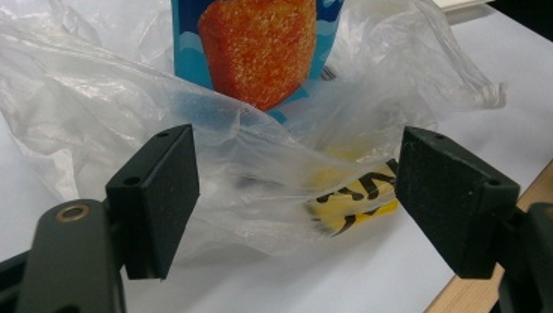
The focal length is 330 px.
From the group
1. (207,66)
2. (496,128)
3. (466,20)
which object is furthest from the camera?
(466,20)

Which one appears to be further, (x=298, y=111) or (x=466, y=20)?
(x=466, y=20)

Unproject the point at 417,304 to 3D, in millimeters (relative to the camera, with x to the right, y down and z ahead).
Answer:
(85, 89, 194)

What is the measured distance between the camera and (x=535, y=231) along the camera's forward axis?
6.3cm

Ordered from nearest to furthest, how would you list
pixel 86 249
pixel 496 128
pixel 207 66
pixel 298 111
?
pixel 86 249
pixel 207 66
pixel 298 111
pixel 496 128

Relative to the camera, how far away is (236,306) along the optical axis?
171 millimetres

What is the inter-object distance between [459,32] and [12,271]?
535 mm

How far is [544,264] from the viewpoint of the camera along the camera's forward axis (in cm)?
5.7

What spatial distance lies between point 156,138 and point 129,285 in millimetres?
107

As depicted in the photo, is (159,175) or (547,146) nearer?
(159,175)

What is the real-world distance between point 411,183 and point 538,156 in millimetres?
304

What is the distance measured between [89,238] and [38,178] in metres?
0.17

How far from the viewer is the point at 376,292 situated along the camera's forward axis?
0.634 ft

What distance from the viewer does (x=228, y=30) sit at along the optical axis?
16.8 centimetres

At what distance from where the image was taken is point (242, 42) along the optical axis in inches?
6.96

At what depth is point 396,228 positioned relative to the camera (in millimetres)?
224

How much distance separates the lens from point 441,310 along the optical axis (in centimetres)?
19.7

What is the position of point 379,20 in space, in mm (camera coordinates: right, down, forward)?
(93, -122, 290)

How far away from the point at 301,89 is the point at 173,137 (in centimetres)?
15.9

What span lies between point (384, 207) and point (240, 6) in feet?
0.50

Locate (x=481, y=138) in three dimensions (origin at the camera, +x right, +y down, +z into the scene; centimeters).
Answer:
(19.8, -1.7, 31.2)

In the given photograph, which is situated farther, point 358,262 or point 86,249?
point 358,262

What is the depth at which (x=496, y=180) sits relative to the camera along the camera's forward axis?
0.247 feet
